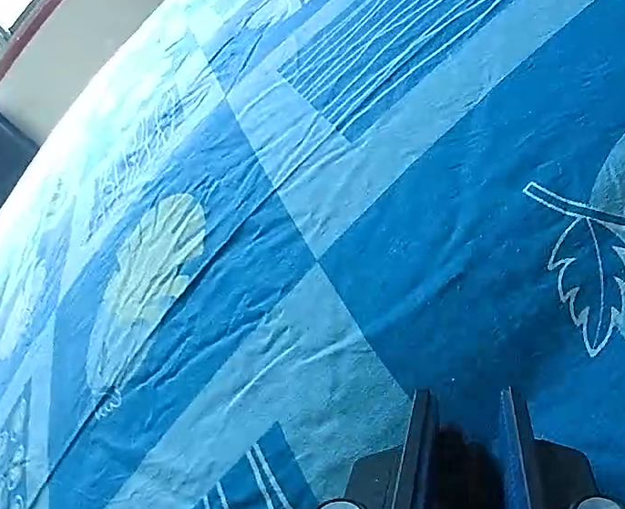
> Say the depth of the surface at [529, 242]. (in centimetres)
15.2 centimetres
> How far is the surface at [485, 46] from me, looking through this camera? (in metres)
0.229 metres
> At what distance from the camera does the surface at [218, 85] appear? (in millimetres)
484 millimetres
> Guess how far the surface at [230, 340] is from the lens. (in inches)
9.3 inches
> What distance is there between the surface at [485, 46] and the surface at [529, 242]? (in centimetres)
12.0 centimetres
